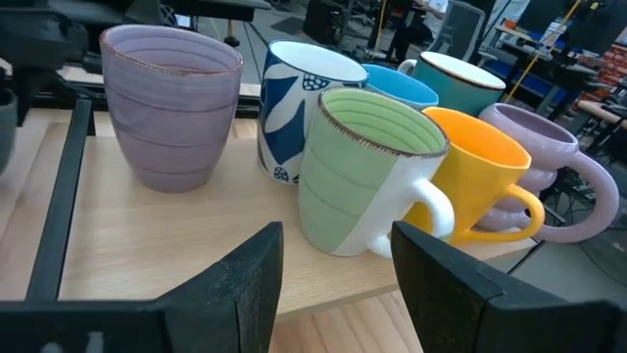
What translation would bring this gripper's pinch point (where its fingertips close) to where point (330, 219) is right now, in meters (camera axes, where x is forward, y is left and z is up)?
(0.103, -0.003, -0.009)

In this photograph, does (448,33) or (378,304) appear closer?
(378,304)

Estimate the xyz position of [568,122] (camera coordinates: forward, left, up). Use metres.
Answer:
(2.354, -1.928, 0.419)

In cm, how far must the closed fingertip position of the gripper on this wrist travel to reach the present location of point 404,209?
10.5

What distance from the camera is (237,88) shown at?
225mm

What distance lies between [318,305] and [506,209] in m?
0.206

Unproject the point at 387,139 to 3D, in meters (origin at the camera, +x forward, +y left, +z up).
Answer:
(0.238, -0.057, 0.029)

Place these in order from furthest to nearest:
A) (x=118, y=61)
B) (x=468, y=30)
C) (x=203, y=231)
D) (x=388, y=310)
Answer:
1. (x=468, y=30)
2. (x=388, y=310)
3. (x=203, y=231)
4. (x=118, y=61)

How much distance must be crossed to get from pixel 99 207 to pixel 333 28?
4.616 meters

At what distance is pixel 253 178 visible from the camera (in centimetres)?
29.3

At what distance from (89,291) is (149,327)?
7.02 inches

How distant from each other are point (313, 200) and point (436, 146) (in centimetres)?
8.6

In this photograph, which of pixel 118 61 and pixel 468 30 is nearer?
pixel 118 61

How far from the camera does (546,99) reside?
98.55 inches

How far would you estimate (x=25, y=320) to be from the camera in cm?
3.5

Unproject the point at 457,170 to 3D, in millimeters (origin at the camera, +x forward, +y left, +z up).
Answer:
(221, -102, 6)

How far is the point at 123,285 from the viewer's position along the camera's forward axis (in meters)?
0.182

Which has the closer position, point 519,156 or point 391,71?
point 519,156

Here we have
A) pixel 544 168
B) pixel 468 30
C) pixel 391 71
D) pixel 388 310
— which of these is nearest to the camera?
pixel 544 168

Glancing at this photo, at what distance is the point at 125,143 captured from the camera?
0.222 metres

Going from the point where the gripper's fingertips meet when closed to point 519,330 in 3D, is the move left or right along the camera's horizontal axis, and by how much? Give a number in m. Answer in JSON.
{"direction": "right", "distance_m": 0.023}

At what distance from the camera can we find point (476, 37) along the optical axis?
2925 millimetres

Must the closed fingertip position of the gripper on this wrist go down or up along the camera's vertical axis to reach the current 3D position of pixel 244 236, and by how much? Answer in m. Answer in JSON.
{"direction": "down", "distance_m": 0.025}

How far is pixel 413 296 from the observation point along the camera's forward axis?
0.088m

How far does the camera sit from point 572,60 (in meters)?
2.252

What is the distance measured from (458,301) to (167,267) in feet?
0.596

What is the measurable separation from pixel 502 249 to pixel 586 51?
2.759 meters
